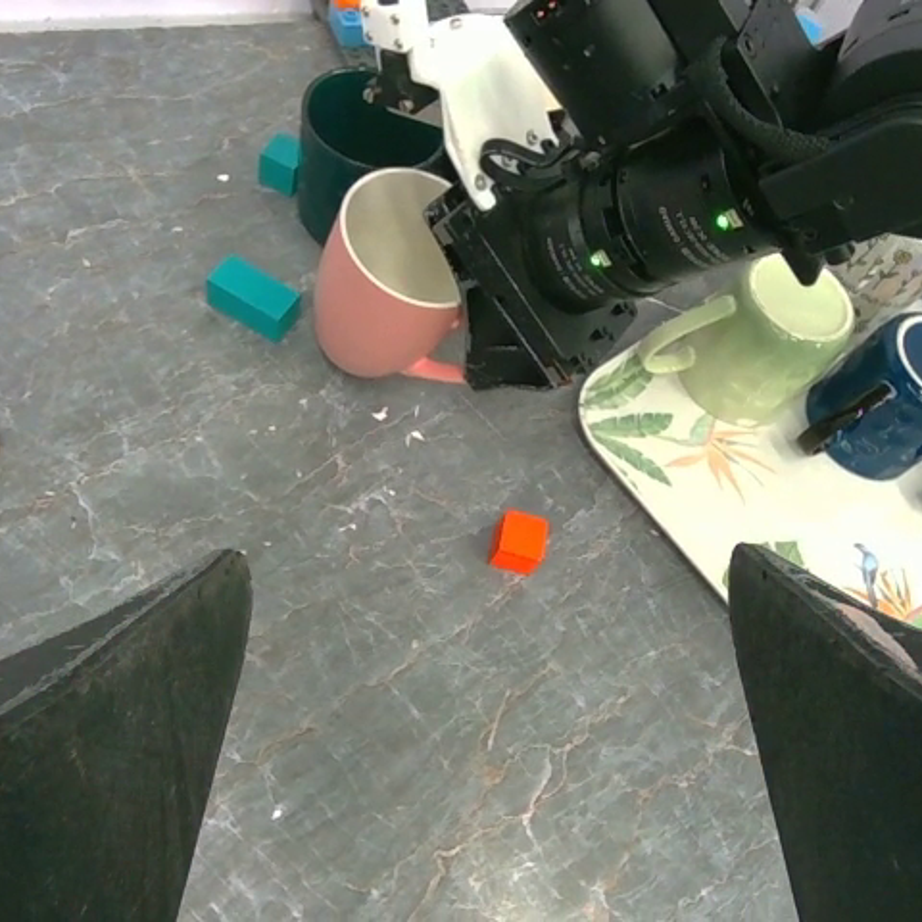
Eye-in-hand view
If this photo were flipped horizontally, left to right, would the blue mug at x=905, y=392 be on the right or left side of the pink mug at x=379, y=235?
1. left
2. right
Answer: 1.
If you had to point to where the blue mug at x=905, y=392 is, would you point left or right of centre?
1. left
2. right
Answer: 2.
